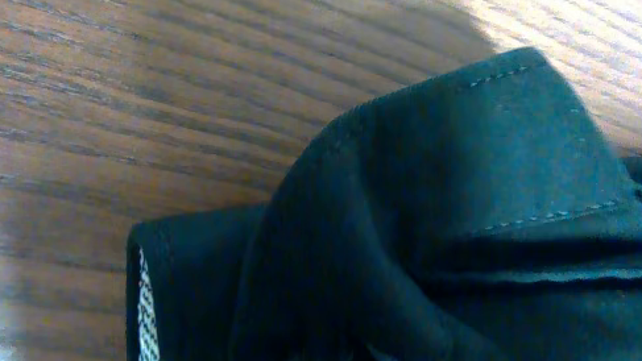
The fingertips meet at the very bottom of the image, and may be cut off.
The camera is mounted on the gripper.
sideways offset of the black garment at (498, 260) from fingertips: 0.05 m right
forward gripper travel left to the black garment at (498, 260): 0.03 m
